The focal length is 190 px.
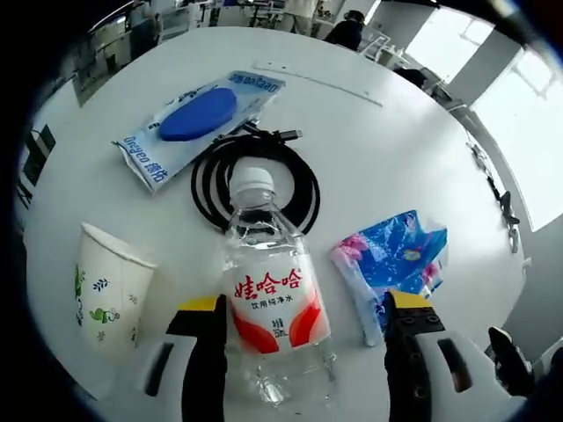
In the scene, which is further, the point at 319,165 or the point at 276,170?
the point at 319,165

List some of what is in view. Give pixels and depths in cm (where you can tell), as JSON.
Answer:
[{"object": "paper cup", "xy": [107, 286]}, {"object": "white tabletop", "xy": [378, 132], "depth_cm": 27.6}, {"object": "blue floral packet", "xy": [396, 264], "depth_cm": 16.0}, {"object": "clear water bottle", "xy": [270, 303]}, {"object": "black cable", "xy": [215, 176]}]

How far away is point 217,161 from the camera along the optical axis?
0.160 meters

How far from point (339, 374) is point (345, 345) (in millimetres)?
30

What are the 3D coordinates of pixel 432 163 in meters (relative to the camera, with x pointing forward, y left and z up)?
(0.304, -0.274, 0.109)

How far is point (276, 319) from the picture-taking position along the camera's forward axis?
0.258 feet

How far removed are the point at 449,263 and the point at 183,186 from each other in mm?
351

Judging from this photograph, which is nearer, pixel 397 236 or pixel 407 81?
pixel 397 236

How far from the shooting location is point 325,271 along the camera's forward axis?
0.154 meters

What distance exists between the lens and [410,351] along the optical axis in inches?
1.88

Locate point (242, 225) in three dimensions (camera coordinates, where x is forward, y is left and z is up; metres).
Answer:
(0.109, 0.035, -0.005)

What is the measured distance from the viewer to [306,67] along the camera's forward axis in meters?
0.327

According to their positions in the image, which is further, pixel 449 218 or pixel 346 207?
pixel 449 218

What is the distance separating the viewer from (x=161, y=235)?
124mm

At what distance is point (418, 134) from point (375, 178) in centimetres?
26.6

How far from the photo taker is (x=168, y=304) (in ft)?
0.345

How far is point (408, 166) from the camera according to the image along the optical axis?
0.261 metres

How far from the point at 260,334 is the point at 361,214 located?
0.153m
